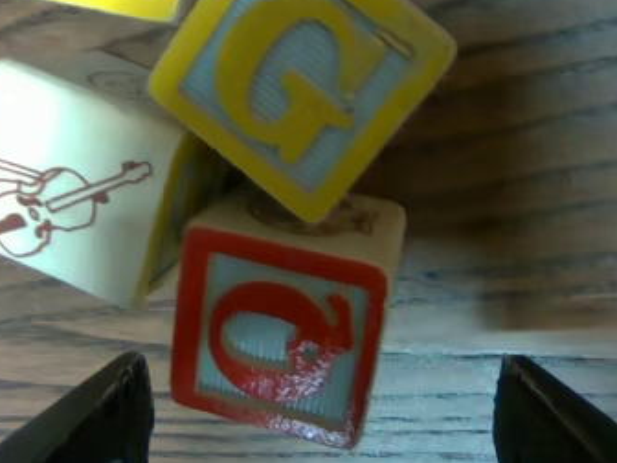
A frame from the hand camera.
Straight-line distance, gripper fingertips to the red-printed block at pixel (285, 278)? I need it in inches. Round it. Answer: 1
